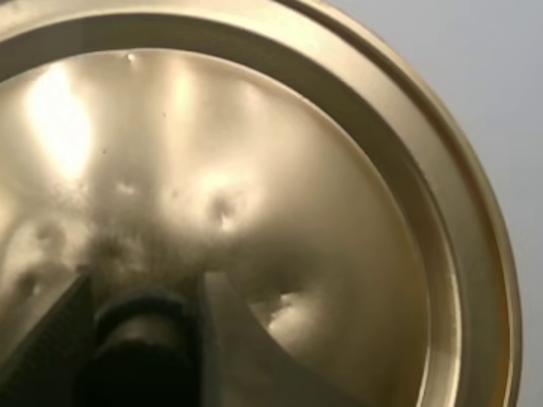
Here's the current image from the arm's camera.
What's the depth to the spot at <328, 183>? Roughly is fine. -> approximately 15cm
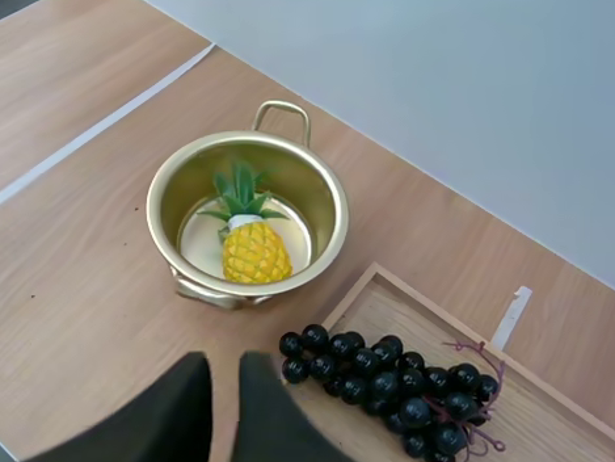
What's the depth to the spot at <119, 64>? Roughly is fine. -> approximately 59cm
